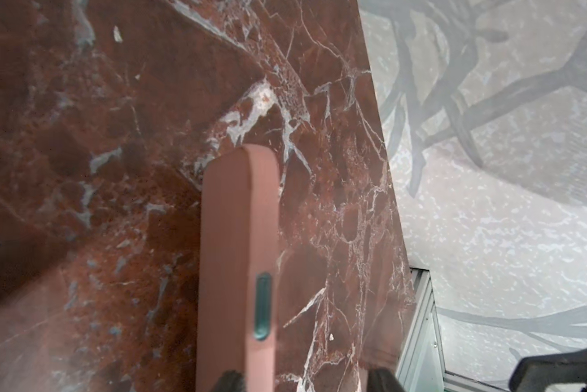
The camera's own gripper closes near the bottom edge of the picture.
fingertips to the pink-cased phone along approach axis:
0.034 m
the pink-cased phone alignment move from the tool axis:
0.021 m left; 0.052 m up
